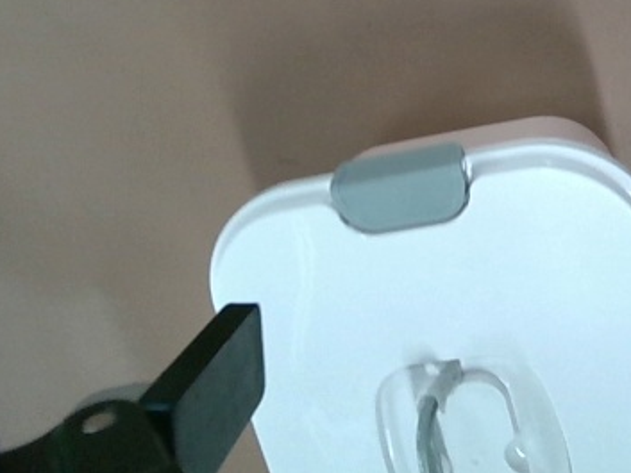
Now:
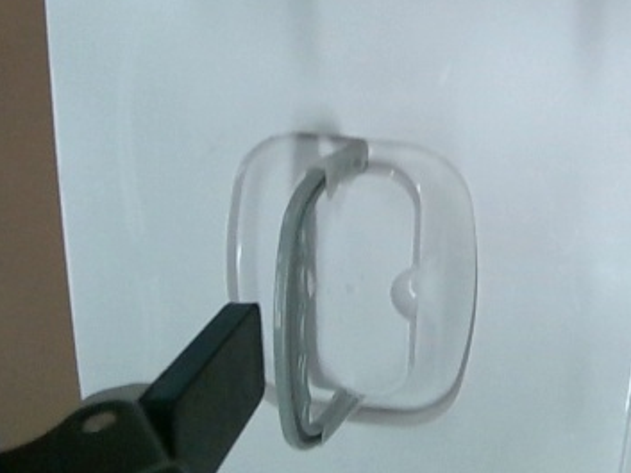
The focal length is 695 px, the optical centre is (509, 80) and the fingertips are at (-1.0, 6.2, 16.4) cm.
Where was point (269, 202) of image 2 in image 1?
[402, 416]
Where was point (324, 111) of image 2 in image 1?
[423, 347]
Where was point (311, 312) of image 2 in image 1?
out of view
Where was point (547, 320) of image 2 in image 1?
[623, 451]
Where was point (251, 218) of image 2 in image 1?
[393, 429]
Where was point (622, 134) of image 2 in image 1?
out of view
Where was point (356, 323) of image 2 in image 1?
out of view
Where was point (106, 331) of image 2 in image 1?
out of view
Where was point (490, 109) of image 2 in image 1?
[536, 320]
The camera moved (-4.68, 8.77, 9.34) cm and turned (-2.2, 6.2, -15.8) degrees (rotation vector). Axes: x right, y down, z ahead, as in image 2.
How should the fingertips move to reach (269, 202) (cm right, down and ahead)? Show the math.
Same point in image 1: (402, 416)
Lens distortion: small
Corrected for the turn = (402, 416) rotated by (2.2, -6.2, 15.8) degrees = (241, 341)
Shift in y = 341 - 202 = 139 px
Pixels from centre = 341 - 80 = 261 px
Depth = (focal length * move down - pixels from centre * move ahead) / shift = (695 * 8.77 - 261 * 9.34) / 139 = (6095.15 - 2437.74) / 139 = 3657.41 / 139 = 26.3 cm
Right of the camera = (x - centre x) * depth / focal length = (269 - 509) * 26.3 / 695 = -9.1 cm
Down from the camera = (y - centre y) * depth / focal length = (202 - 80) * 26.3 / 695 = 4.6 cm
From the fingertips = (right, down, depth) - fingertips = (-9.1, 4.6, 26.3) - (-1.0, 6.2, 16.4) = (-8.1, -1.6, 9.9) cm
Between the fingers? no
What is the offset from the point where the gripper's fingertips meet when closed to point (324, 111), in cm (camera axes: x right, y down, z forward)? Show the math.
Same point in image 1: (423, 347)
Lens distortion: small
Corrected for the turn = (423, 347) rotated by (2.2, -6.2, 15.8) degrees = (281, 279)
Shift in y = 279 - 111 = 168 px
Pixels from centre = 279 - 80 = 199 px
Depth = (focal length * move down - pixels from centre * move ahead) / shift = (695 * 8.77 - 199 * 9.34) / 168 = (6095.15 - 1858.66) / 168 = 4236.49 / 168 = 25.2 cm
Right of the camera = (x - centre x) * depth / focal length = (324 - 509) * 25.2 / 695 = -6.7 cm
Down from the camera = (y - centre y) * depth / focal length = (111 - 80) * 25.2 / 695 = 1.1 cm
From the fingertips = (right, down, depth) - fingertips = (-6.7, 1.1, 25.2) - (-1.0, 6.2, 16.4) = (-5.7, -5.1, 8.8) cm
Between the fingers? no
